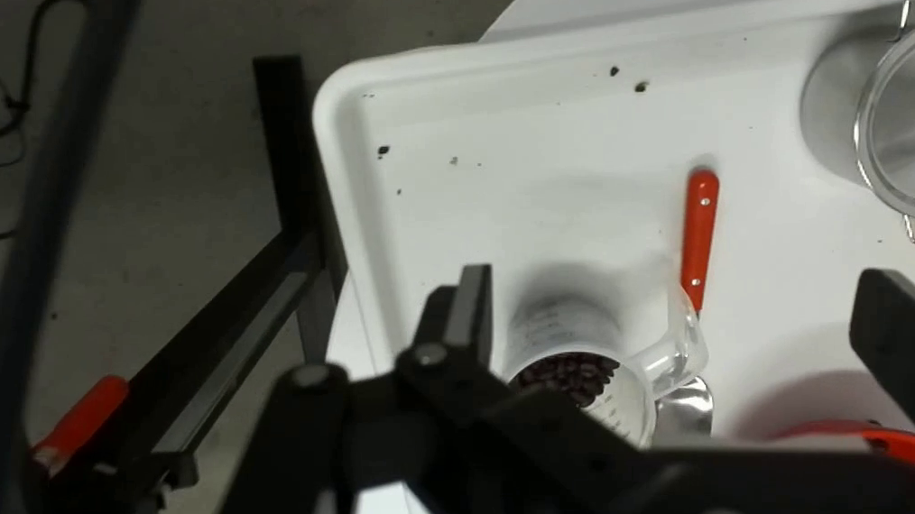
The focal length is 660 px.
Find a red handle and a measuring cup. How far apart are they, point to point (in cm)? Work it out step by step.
Red handle: pixel (703, 189), depth ≈ 38.5 cm
Measuring cup: pixel (563, 325), depth ≈ 36.7 cm
Difference across the image ≈ 11.2 cm
Depth difference = 38.5 − 36.7 = 1.8 cm
Straight-line distance = √(difference across the image² + depth difference²) = √(11.2² + 1.8²) = 11.3 cm
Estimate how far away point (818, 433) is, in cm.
43.4
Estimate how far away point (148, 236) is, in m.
1.19
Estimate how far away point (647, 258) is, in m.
0.41
